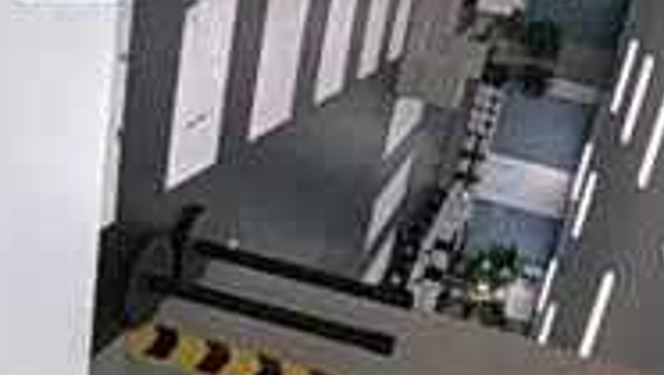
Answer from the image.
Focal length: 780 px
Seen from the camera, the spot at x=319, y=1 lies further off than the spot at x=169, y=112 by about 127 cm.
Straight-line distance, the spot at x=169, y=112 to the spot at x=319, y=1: 151 cm.
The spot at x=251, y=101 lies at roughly 333 cm from the camera.
